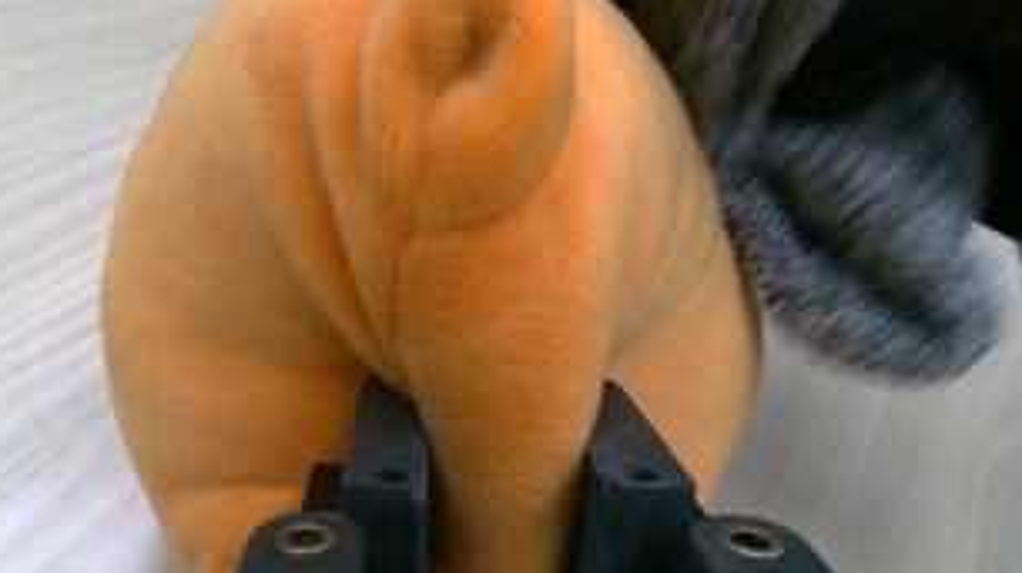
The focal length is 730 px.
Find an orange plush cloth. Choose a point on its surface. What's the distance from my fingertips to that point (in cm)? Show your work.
Where the fingertips would meet: pixel (484, 440), depth ≈ 11.4 cm
Orange plush cloth: pixel (420, 209), depth ≈ 7.4 cm
Ahead = object depth − fingertip depth = 7.4 − 11.4 = -4.0 cm
Right of the fingertips ≈ -1.0 cm
Down from the fingertips ≈ -2.6 cm
Straight-line distance = √(ahead² + right² + down²) = √((-4.0)² + (-1.0)² + (-2.6)²) = 4.9 cm
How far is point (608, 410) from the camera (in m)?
0.09
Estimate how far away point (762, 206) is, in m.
0.12
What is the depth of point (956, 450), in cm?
23.9
